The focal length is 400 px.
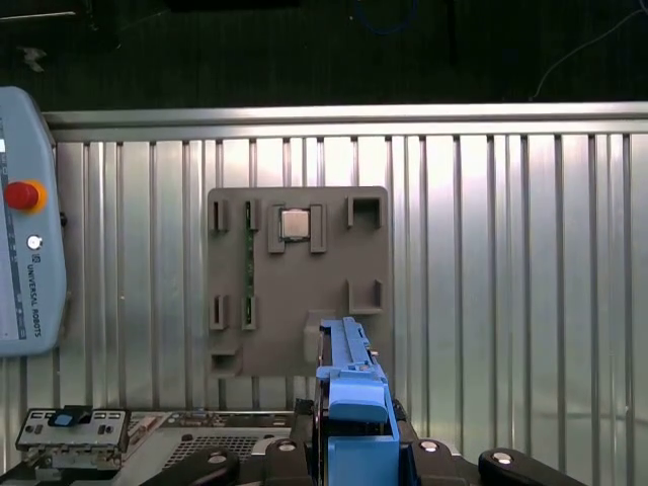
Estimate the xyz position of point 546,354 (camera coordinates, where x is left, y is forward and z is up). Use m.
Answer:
(-0.261, 0.466, -0.126)

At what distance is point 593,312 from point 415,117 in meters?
0.310

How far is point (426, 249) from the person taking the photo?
1.535ft

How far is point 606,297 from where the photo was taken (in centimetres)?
46.6

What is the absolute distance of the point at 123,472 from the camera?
0.335 meters

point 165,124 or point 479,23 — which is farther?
point 479,23

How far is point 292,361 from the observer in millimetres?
461

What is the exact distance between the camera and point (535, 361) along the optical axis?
0.466m

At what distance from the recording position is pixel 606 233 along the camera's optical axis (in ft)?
1.530

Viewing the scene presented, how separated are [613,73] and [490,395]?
4.298ft

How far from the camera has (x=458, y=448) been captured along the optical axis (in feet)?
1.530

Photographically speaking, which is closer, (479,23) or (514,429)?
(514,429)

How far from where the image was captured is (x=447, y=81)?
126.7cm

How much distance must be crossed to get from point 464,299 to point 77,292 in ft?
1.491

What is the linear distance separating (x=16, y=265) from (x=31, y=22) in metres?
1.160

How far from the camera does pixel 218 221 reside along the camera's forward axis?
446mm

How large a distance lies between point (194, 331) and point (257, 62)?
3.476ft

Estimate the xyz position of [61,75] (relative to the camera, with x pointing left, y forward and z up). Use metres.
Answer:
(0.843, 1.269, 0.552)

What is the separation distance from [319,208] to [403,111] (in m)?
0.151

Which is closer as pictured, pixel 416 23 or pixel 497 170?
pixel 497 170

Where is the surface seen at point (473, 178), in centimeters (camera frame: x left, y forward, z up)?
(-17.4, 46.7, 8.0)
